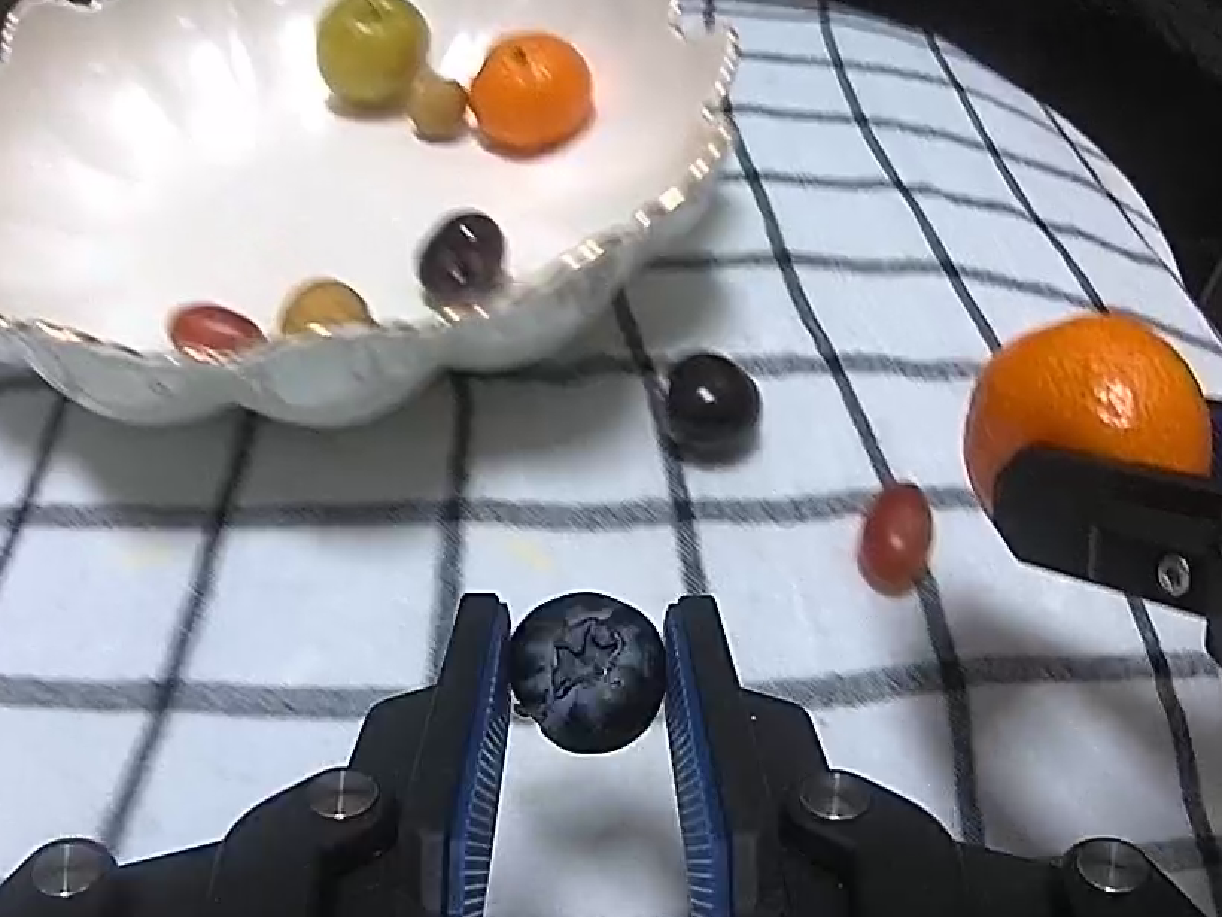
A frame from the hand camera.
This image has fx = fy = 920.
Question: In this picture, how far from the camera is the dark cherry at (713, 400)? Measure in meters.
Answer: Roughly 0.238 meters.

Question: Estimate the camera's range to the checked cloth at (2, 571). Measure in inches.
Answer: 8.1 inches.

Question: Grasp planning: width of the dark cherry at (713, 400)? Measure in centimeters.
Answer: About 2.6 centimeters, judging by the image.

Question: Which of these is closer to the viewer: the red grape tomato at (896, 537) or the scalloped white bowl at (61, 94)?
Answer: The red grape tomato.

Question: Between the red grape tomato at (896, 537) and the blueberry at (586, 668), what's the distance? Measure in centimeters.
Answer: approx 12.9 centimeters

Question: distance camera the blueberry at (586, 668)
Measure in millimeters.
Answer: Estimated at 110 millimeters.

